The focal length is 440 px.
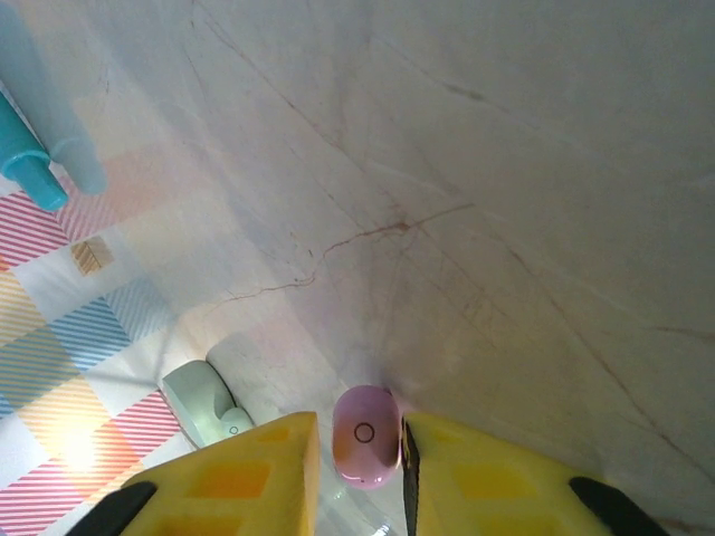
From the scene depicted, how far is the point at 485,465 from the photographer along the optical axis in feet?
0.227

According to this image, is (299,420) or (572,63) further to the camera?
(299,420)

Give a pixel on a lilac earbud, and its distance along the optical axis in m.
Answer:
[365, 433], 0.090 m

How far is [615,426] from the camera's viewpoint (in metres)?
0.057

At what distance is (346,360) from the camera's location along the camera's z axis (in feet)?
0.355

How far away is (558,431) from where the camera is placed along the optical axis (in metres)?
0.065

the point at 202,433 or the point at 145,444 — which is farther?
the point at 145,444

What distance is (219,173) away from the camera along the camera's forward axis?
110 millimetres

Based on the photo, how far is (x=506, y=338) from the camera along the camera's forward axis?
0.063 metres

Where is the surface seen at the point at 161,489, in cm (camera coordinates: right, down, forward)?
(-2.7, 3.1, 6.1)

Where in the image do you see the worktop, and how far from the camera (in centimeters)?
(503, 168), 5.1 centimeters

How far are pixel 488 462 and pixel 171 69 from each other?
105 millimetres

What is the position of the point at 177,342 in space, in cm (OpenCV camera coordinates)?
(-11.9, 5.0, 29.8)

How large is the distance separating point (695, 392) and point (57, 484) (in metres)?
0.800

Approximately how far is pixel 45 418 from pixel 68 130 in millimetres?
559

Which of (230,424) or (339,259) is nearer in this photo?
(339,259)

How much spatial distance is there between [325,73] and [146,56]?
0.225ft

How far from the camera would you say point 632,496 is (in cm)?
6.0

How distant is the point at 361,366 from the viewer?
104 millimetres
